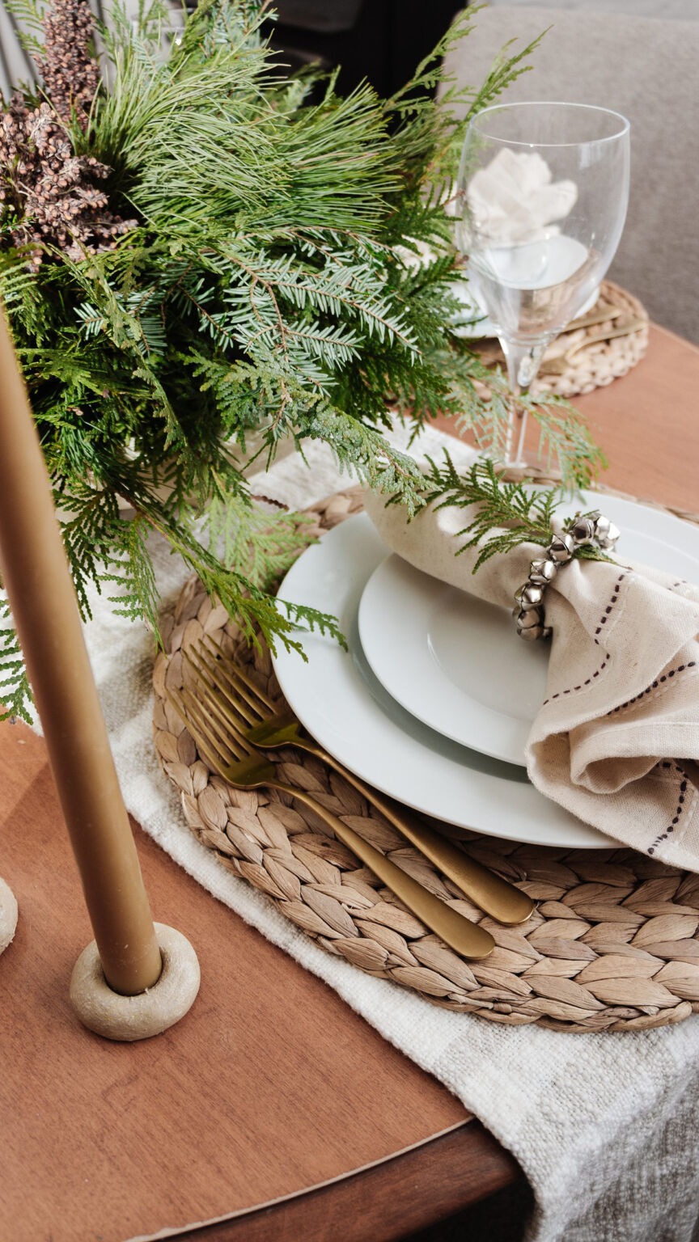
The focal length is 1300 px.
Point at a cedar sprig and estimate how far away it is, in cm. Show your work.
Pixel: (499, 508)
Edge pixels: (427, 479), (608, 558)
Size in the image = √((608 − 427)² + (558 − 479)²) = 197 px
Physical size ≈ 9.1 cm
Depth = focal length × physical size / size in the image = 1300 × 9.1 / 197 = 60.1 cm
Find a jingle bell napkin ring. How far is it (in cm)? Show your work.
Pixel: (551, 567)
Edge pixels: (518, 632), (599, 513)
Size in the image = √((599 − 518)² + (632 − 513)²) = 144 px
Physical size ≈ 6.2 cm
Depth = focal length × physical size / size in the image = 1300 × 6.2 / 144 = 56.0 cm
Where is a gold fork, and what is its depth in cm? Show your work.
Pixel: (405, 825)
Edge pixels: (184, 653), (525, 919)
Size in the image = √((525 − 184)² + (919 − 653)²) = 432 px
Physical size ≈ 18.4 cm
Depth = focal length × physical size / size in the image = 1300 × 18.4 / 432 = 55.4 cm
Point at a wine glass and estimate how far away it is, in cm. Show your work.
Pixel: (539, 224)
Edge pixels: (506, 462), (556, 104)
Size in the image = √((556 − 506)² + (462 − 104)²) = 361 px
Physical size ≈ 19.3 cm
Depth = focal length × physical size / size in the image = 1300 × 19.3 / 361 = 69.5 cm
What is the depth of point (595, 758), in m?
0.494
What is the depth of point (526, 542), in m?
0.576
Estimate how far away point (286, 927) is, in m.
0.511
